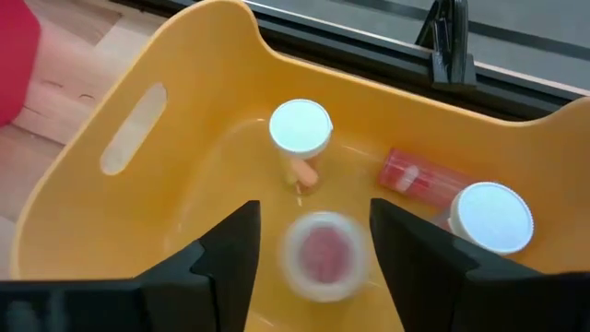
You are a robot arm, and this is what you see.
[request] Should the round white cap located at (320, 291) go down or up in the frame in order to reach the pale white-capped medicine bottle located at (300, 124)? Return JSON.
[reply] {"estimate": "up"}
[request] is the round white cap located at (320, 291) too wide for a gripper opening of 2.8 centimetres? Return JSON.
[reply] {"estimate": true}
